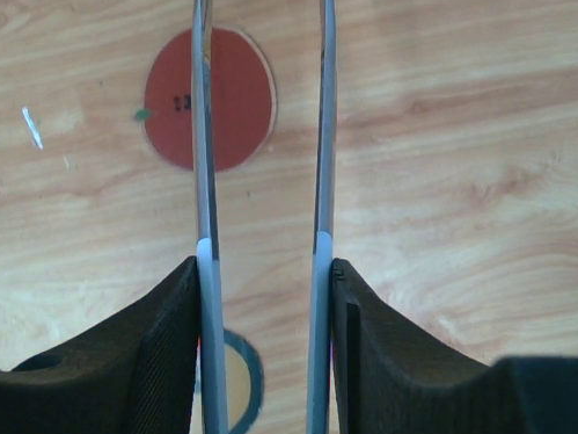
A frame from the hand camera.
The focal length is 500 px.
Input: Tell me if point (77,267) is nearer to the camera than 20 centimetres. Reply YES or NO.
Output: NO
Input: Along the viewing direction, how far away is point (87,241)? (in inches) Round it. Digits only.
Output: 12
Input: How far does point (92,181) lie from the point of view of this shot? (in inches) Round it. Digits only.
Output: 12
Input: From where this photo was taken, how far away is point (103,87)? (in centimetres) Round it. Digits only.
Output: 30
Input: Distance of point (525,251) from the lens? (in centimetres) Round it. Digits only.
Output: 29
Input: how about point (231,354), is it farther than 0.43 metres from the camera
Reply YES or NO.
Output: NO
